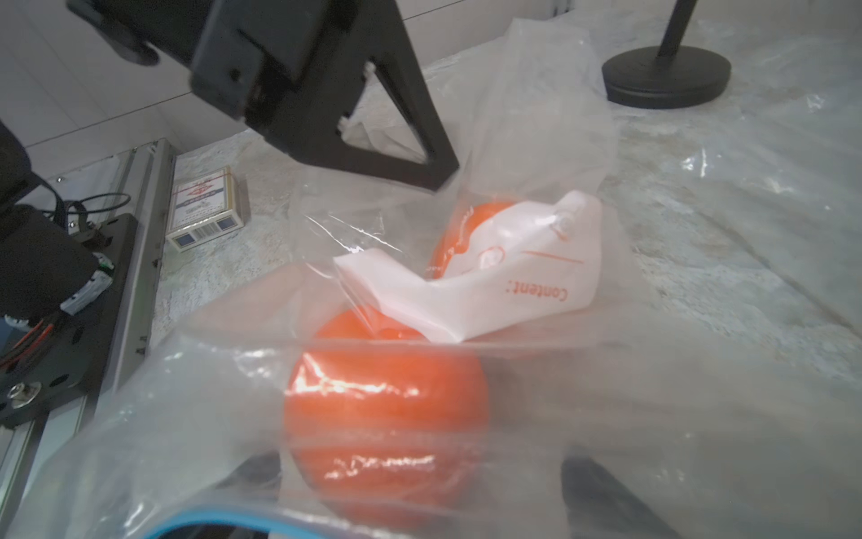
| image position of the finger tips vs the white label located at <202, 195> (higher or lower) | lower |
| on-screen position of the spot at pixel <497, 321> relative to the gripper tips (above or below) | above |
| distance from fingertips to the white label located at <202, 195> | 13.1 in |
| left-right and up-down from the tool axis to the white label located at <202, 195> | left 8.9 in and up 0.9 in |
